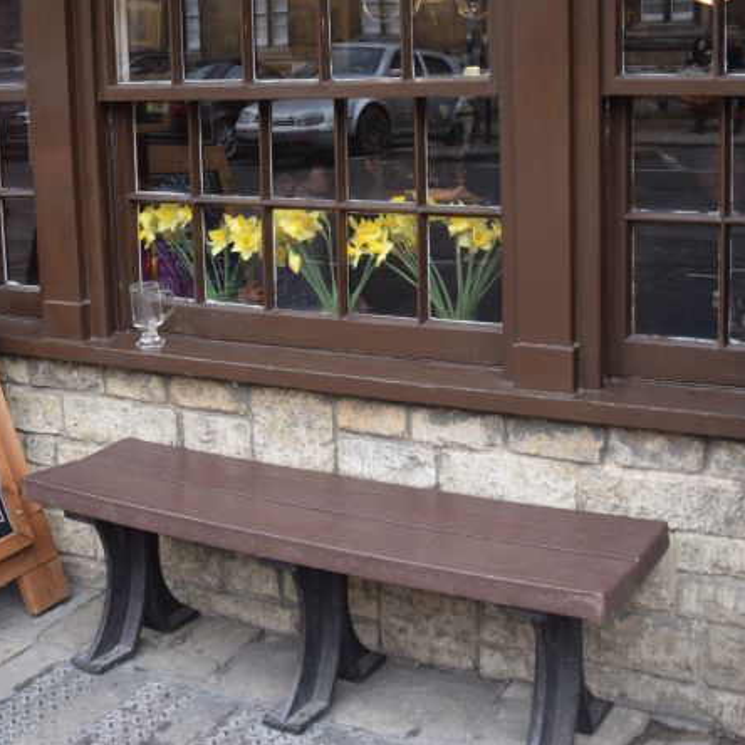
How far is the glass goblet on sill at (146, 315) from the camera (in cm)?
439.5
